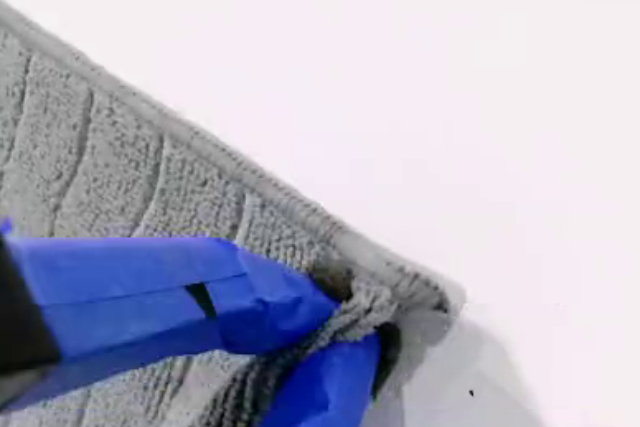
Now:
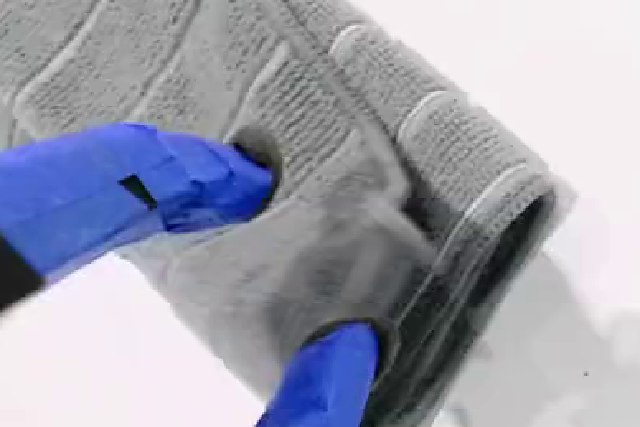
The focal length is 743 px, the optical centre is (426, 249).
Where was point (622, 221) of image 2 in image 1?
out of view
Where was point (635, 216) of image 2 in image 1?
out of view
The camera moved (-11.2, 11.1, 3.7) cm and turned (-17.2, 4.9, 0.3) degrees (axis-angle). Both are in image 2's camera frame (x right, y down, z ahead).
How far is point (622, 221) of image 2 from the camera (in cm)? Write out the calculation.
Match in image 1: out of view, so can't triangulate
Depth by eye ≈ 17.3 cm
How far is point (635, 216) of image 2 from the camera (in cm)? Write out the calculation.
Match in image 1: out of view, so can't triangulate
Depth by eye ≈ 17.1 cm
